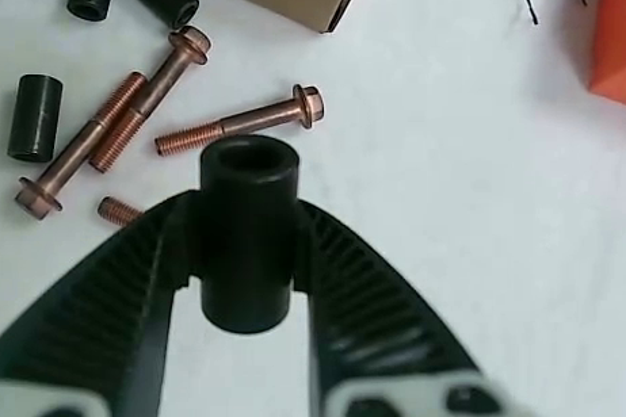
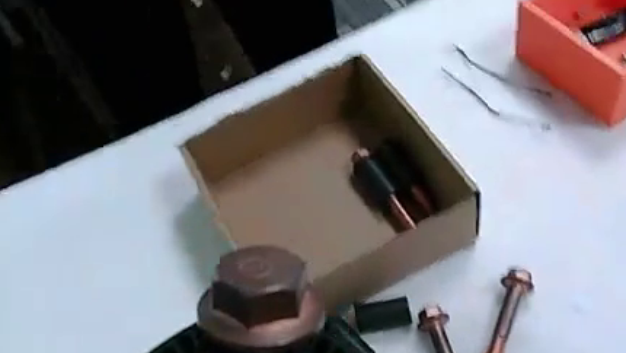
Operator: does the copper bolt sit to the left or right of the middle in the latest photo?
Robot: right
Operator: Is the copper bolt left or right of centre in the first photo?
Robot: left
